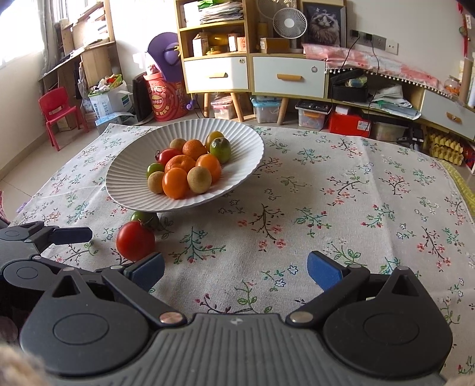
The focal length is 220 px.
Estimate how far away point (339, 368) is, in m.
0.035
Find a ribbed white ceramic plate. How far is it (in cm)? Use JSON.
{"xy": [126, 178], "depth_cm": 26.9}
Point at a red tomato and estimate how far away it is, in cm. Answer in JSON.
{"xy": [136, 240], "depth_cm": 18.8}
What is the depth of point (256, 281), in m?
0.183
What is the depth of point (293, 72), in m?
0.924
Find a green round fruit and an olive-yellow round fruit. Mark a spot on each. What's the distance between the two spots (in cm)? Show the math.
Green round fruit: pixel (220, 148), depth ≈ 26.7 cm
Olive-yellow round fruit: pixel (198, 177), depth ≈ 22.1 cm
Difference in the image plane ≈ 4.6 cm
Depth difference = 26.7 − 22.1 = 4.6 cm
Distance = √(difference in the image plane² + depth difference²) = √(4.6² + 4.6²) = 6.5 cm
